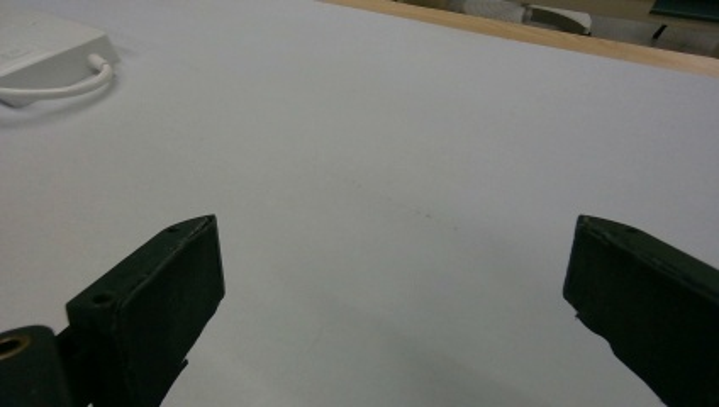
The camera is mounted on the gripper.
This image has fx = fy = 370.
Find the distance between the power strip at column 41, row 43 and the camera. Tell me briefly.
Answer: Roughly 283 millimetres.
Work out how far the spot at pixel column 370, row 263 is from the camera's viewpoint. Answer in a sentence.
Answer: It's roughly 169 millimetres from the lens.
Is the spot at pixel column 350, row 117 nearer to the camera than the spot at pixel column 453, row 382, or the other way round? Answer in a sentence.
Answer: The spot at pixel column 453, row 382 sits closer.
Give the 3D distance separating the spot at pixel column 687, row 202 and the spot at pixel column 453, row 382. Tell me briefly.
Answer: About 163 millimetres, straight-line.
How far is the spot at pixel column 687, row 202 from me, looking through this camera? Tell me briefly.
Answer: Looks like 191 millimetres.
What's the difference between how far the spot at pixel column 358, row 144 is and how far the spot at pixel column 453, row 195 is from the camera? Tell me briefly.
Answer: Just about 31 millimetres.
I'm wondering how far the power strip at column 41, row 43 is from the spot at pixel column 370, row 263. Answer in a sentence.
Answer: I get 313 millimetres.
